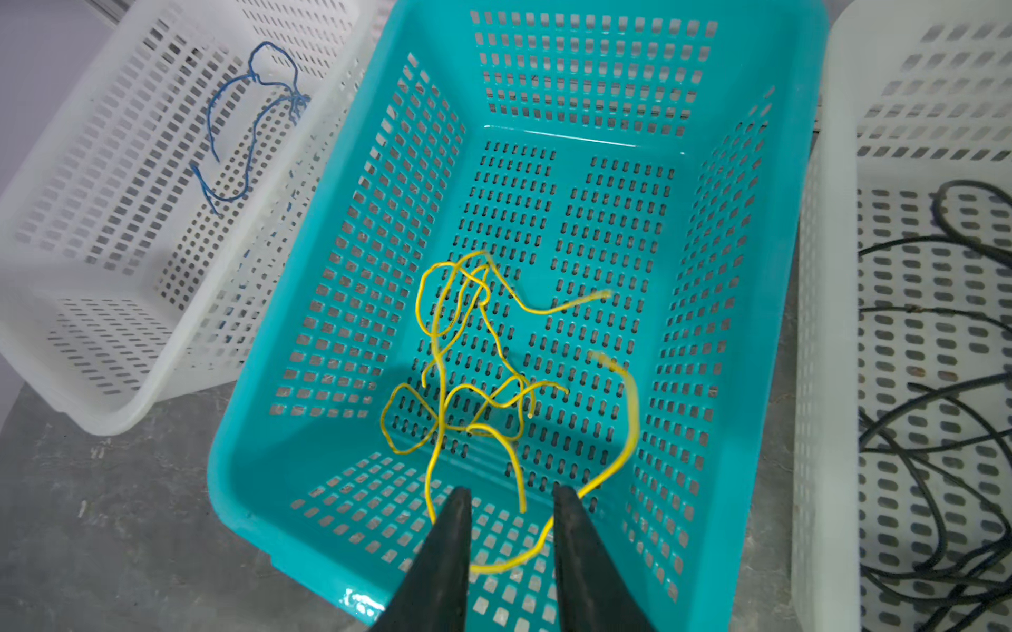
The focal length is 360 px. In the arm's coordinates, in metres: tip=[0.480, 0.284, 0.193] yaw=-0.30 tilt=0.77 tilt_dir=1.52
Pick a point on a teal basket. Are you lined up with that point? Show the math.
Teal basket: at (350, 306)
Where the gripper would land if lowered vertically: (563, 446)
Offset right in the image: about -0.140 m
Offset up in the image: about 0.090 m
Image right, in the arm's axes = (cos(yaw), sin(yaw)) = (cos(-0.30), sin(-0.30)) = (0.955, -0.296)
Image up, in the arm's axes = (-sin(yaw), cos(yaw)) = (0.296, 0.955)
Move = offset right * image right + offset up * image up = -0.140 * (0.955, -0.296) + 0.090 * (0.296, 0.955) = (-0.107, 0.127) m
New position = tip + move = (0.480, 0.284) + (-0.107, 0.127) = (0.373, 0.411) m
Distance to move = sqrt((-0.107)^2 + 0.127^2) = 0.166 m
Lined up (within 0.02 m)? 0.166 >= 0.02, so no
